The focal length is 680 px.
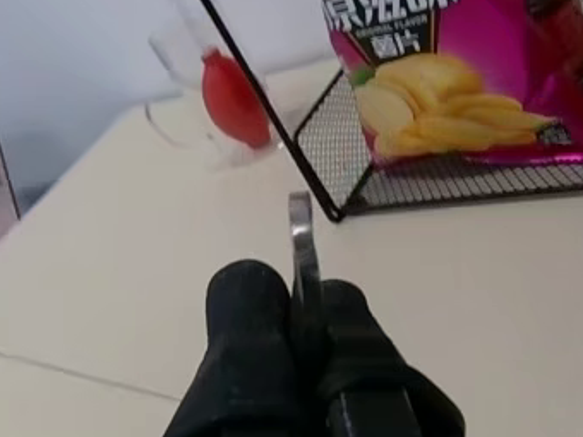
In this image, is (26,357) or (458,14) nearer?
(458,14)

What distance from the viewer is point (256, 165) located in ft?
1.82

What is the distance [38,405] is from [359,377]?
0.41m

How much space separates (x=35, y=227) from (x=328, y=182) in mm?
381

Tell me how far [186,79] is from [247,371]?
19.88 inches

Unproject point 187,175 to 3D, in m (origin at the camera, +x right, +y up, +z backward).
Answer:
(-0.093, 0.037, -0.607)

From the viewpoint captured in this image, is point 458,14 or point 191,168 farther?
point 191,168

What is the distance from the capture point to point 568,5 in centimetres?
39.5

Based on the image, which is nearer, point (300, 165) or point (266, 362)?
point (266, 362)

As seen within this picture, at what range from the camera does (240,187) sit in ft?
1.76

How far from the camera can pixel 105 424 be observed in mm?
378

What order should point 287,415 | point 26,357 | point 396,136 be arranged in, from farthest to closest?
point 26,357 > point 396,136 > point 287,415

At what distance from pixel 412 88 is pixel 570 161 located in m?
0.09

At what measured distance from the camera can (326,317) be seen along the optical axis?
8.3cm

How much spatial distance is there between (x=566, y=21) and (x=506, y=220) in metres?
0.12

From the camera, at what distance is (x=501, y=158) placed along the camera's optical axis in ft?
1.25

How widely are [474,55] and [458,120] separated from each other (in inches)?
1.59

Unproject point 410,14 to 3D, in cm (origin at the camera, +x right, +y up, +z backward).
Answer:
(5.5, 9.4, -33.1)

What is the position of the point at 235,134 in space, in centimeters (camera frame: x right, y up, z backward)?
(-4.5, 6.7, -55.2)

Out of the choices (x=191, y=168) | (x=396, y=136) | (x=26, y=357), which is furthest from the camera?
(x=191, y=168)

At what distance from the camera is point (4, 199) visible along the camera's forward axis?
95.4 centimetres

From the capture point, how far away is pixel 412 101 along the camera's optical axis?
1.183 ft

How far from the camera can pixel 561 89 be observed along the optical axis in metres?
0.35
